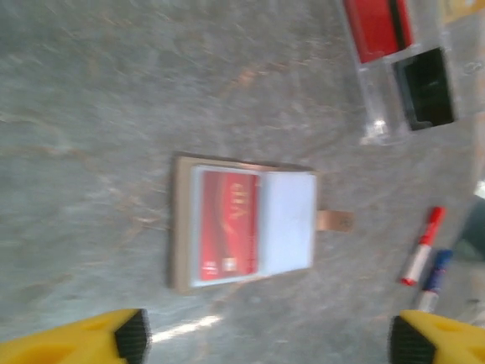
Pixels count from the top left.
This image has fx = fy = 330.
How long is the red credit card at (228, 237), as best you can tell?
approximately 8.5 cm
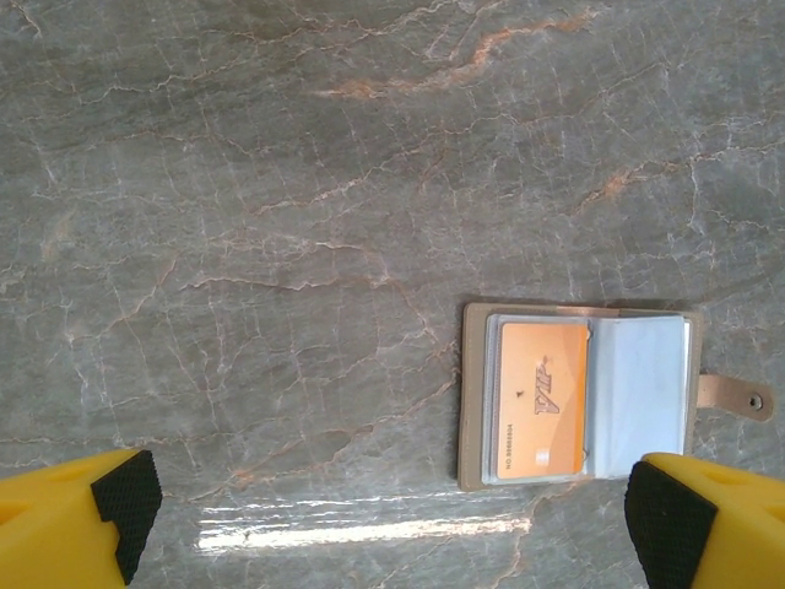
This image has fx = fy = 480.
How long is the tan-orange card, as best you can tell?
approximately 8.6 cm
